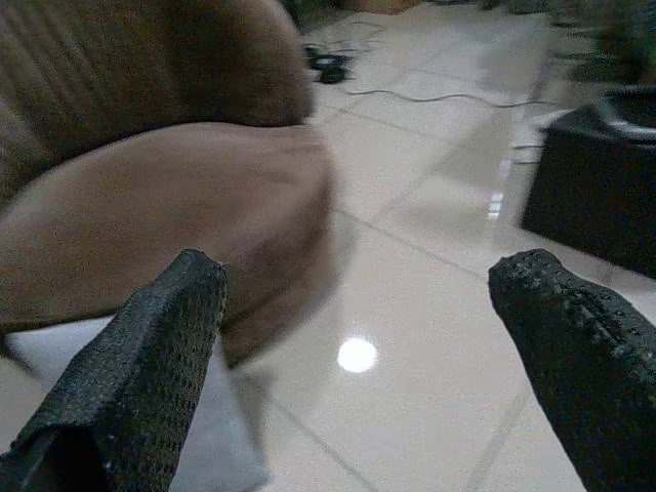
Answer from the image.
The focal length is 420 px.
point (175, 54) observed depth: 93 cm
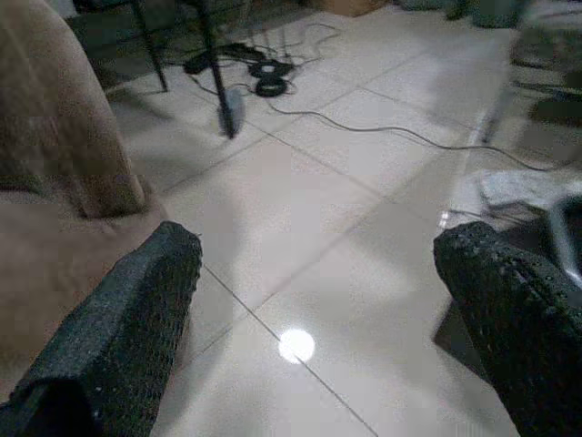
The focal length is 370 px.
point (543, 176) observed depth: 99 cm
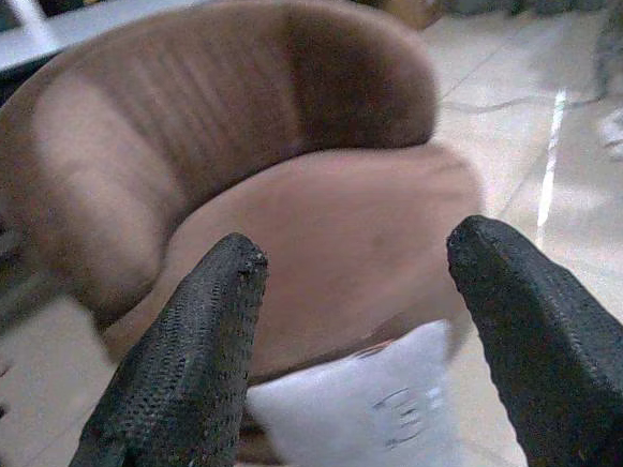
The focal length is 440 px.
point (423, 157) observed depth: 90 cm
